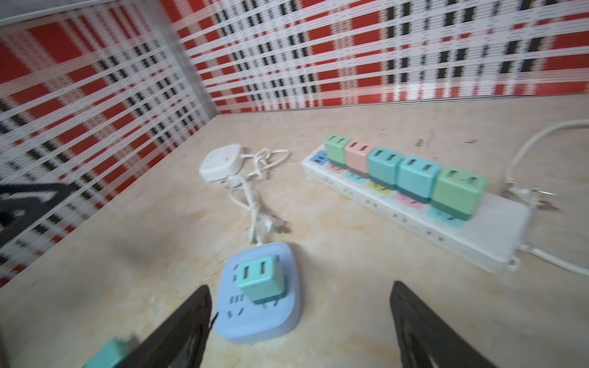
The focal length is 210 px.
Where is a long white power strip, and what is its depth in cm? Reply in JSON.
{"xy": [485, 239], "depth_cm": 21.1}
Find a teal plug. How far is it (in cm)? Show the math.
Pixel: (385, 159)
Edge pixels: (379, 184), (387, 149)
Span in pixels = √((387 − 379)² + (184 − 149)²) = 36 px
Actual span ≈ 4.9 cm
Distance = focal length × actual span ÷ span in pixels = 210 × 4.9 ÷ 36 = 28.6 cm
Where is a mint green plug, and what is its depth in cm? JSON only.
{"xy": [459, 190], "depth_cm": 21.3}
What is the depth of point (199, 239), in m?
0.373
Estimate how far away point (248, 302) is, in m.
0.236
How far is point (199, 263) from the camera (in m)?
0.336
